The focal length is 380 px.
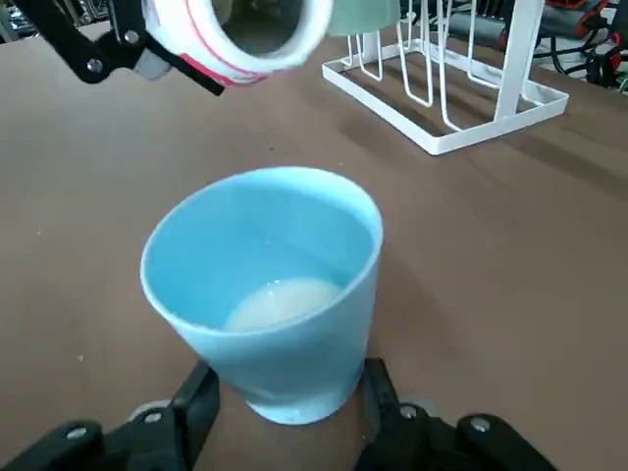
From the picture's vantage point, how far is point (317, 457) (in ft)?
0.481

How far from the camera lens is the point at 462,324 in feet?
0.596

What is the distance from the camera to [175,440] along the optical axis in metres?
0.100

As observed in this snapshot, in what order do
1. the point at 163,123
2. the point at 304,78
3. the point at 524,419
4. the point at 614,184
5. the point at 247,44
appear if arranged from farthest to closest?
the point at 304,78
the point at 163,123
the point at 614,184
the point at 247,44
the point at 524,419

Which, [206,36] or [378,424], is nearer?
[378,424]

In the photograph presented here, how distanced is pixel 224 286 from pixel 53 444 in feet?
0.259

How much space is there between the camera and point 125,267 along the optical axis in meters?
0.247

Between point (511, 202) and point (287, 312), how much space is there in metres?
0.165

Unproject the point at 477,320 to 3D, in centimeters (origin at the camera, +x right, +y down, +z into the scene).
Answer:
(7.8, 4.0, 18.2)

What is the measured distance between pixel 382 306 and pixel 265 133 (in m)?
0.230

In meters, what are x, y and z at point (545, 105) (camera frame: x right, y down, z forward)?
(0.185, -0.106, 0.304)

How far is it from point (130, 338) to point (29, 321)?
2.82 inches

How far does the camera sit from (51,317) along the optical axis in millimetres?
222

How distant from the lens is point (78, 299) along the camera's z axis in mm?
230

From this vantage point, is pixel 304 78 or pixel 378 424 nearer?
pixel 378 424

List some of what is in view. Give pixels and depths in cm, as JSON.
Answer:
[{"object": "light-blue cylindrical cup", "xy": [270, 284], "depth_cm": 17.8}]

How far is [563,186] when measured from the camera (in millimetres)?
246

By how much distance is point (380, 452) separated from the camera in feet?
0.268
